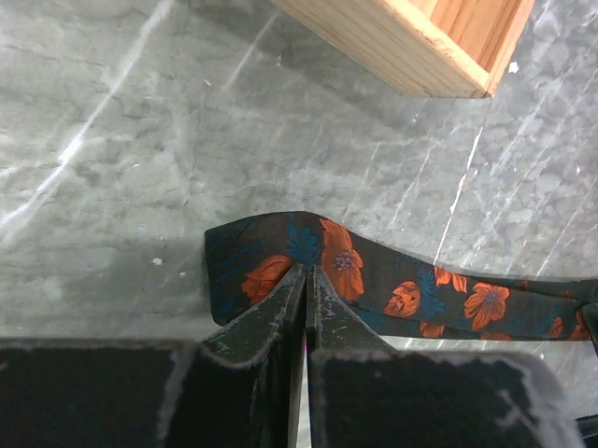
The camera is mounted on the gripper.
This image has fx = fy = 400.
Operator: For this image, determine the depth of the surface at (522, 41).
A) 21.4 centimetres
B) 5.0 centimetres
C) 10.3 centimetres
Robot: A) 21.4 centimetres
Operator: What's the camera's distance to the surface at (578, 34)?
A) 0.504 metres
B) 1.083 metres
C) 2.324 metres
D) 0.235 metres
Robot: D) 0.235 metres
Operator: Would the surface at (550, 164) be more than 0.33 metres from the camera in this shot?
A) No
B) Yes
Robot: A) No
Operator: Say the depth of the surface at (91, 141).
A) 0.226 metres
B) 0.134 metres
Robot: B) 0.134 metres
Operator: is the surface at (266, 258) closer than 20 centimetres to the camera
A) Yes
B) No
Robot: A) Yes
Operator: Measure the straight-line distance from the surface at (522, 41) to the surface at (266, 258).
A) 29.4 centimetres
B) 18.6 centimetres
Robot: B) 18.6 centimetres
